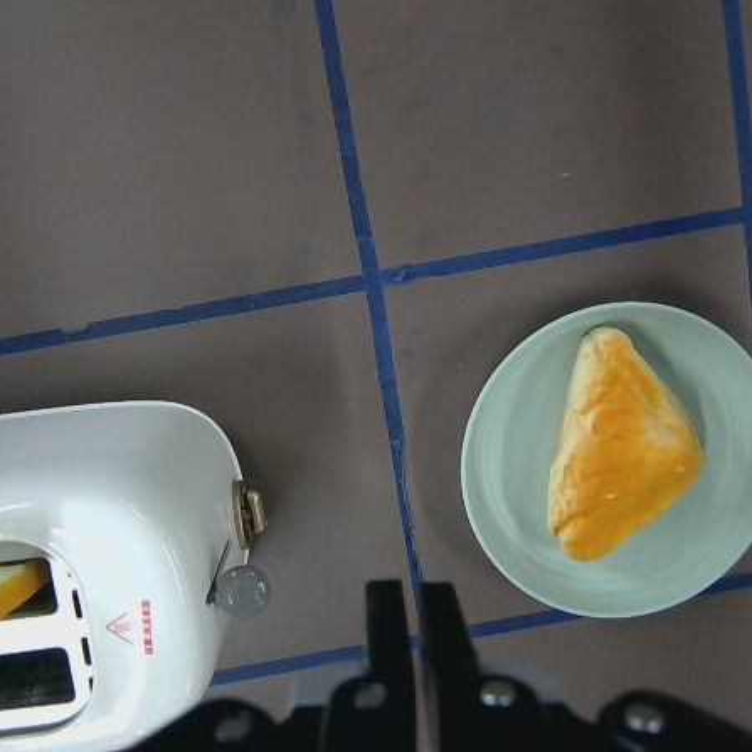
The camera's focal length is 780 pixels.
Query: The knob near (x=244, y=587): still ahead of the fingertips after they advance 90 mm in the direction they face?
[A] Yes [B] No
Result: A
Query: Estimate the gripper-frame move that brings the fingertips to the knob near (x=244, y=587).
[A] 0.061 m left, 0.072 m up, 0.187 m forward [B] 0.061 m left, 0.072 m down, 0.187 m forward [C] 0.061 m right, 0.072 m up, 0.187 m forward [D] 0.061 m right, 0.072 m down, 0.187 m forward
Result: B
